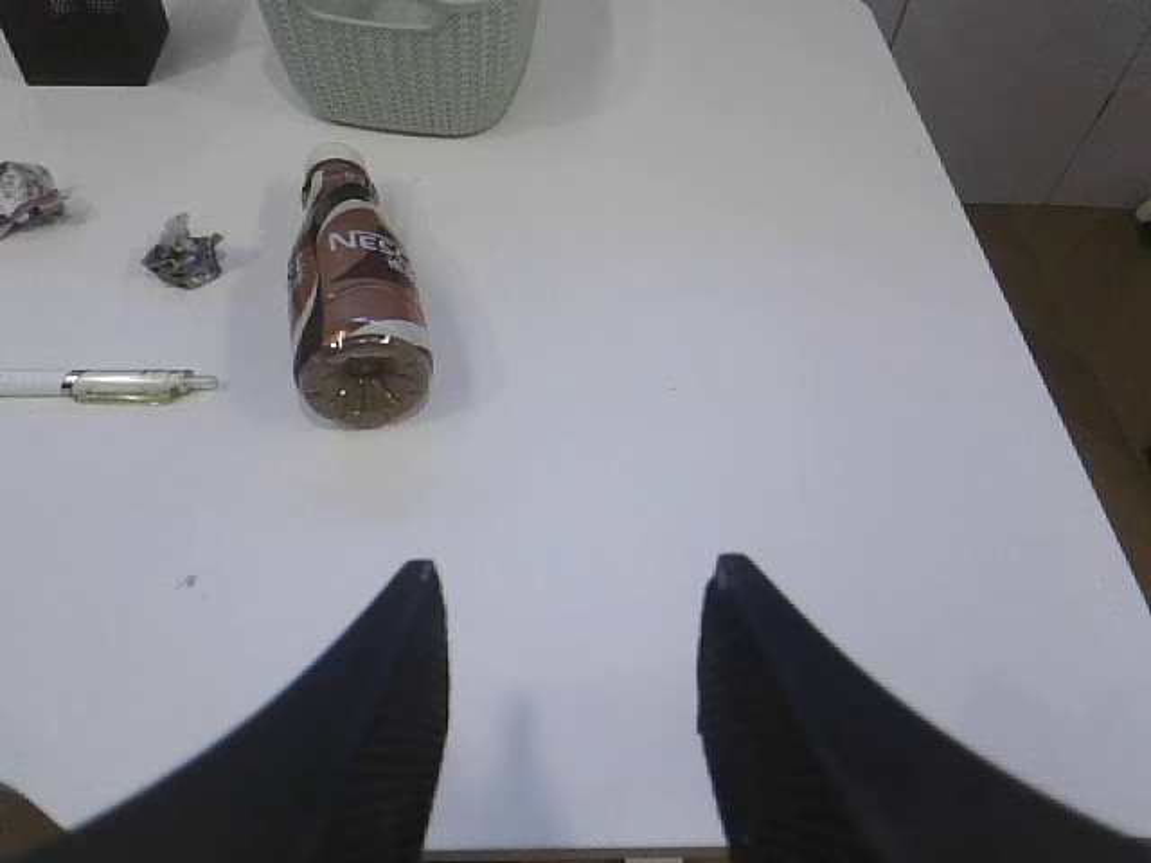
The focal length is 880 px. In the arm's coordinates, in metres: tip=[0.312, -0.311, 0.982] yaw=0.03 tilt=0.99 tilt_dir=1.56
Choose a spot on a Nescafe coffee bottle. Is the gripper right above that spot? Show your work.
Nescafe coffee bottle: at (360, 297)
Where the gripper would land: (522, 808)
Offset right in the picture ≈ -0.071 m
Offset up in the picture ≈ 0.190 m
Picture right, in the arm's axes = (cos(yaw), sin(yaw)) = (cos(0.03), sin(0.03)) = (1.000, 0.030)
Picture up, in the arm's axes = (-sin(yaw), cos(yaw)) = (-0.030, 1.000)
Move = offset right · picture right + offset up · picture up = -0.071 · (1.000, 0.030) + 0.190 · (-0.030, 1.000) = (-0.077, 0.188) m
Target = tip + move = (0.312, -0.311) + (-0.077, 0.188) = (0.235, -0.123) m
Distance to move = √((-0.077)² + 0.188²) = 0.203 m
Lined up (within 0.02 m)? 0.203 ≥ 0.02, so no
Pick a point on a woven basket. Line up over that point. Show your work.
Woven basket: at (400, 81)
Where the gripper would land: (522, 808)
Offset right in the picture ≈ -0.074 m
Offset up in the picture ≈ 0.372 m
Picture right, in the arm's axes = (cos(yaw), sin(yaw)) = (cos(0.03), sin(0.03)) = (1.000, 0.030)
Picture up, in the arm's axes = (-sin(yaw), cos(yaw)) = (-0.030, 1.000)
Move = offset right · picture right + offset up · picture up = -0.074 · (1.000, 0.030) + 0.372 · (-0.030, 1.000) = (-0.085, 0.370) m
Target = tip + move = (0.312, -0.311) + (-0.085, 0.370) = (0.227, 0.059) m
Distance to move = √((-0.085)² + 0.370²) = 0.380 m
Lined up to begin with (within 0.02 m)? 0.380 ≥ 0.02, so no
